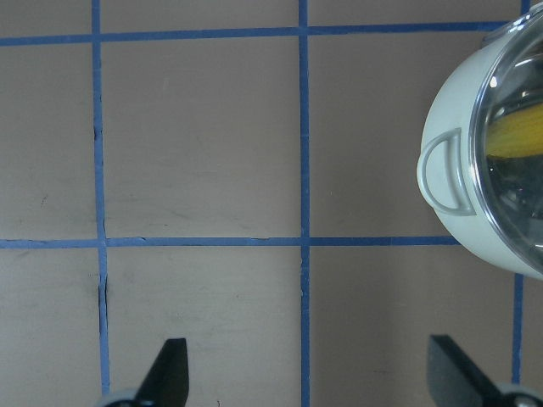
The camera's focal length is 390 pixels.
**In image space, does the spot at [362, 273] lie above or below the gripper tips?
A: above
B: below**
A

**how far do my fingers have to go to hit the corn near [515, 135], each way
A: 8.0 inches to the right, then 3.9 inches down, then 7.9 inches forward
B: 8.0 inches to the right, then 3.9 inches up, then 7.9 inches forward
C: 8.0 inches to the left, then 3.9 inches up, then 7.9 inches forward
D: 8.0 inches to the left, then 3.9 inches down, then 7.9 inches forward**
B

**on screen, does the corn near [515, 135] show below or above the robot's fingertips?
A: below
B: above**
B

